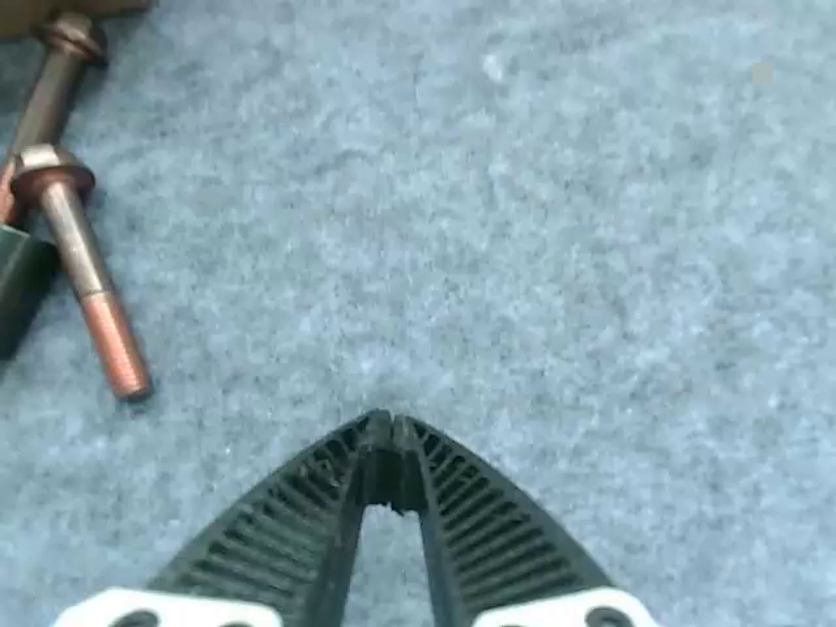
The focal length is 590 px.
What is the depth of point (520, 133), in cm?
16.3
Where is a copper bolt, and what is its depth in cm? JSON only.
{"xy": [50, 179], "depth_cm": 16.3}
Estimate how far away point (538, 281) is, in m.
0.15
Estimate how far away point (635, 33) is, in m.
0.17
